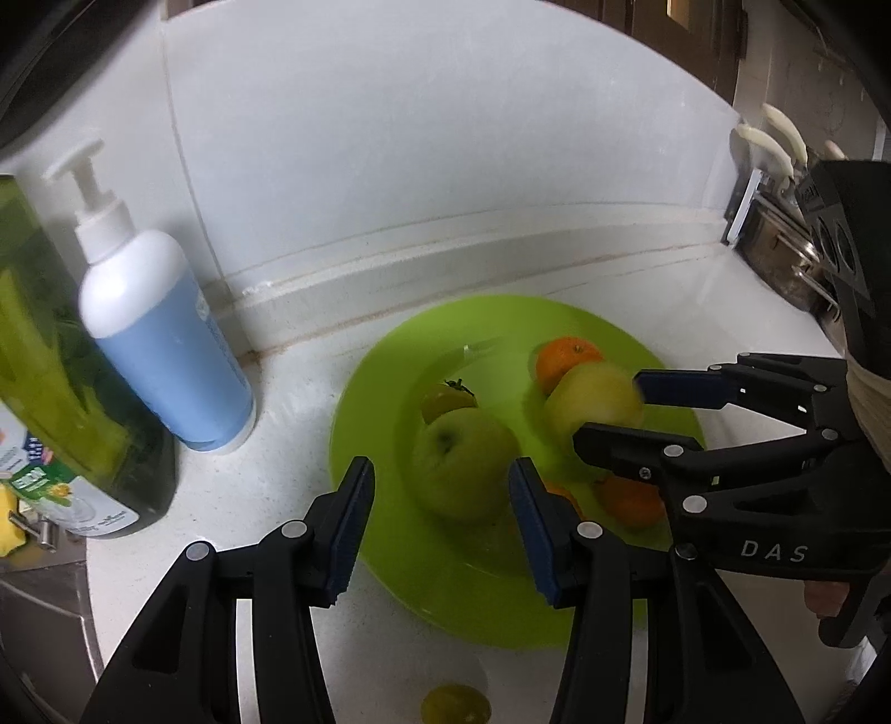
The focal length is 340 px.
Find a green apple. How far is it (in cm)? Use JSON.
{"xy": [462, 456], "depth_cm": 13.5}
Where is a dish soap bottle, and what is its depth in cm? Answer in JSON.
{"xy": [156, 348], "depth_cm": 10.7}
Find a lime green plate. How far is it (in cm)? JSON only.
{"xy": [465, 579], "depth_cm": 13.1}
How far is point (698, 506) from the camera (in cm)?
6.6
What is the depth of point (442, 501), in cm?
13.7
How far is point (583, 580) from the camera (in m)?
0.06
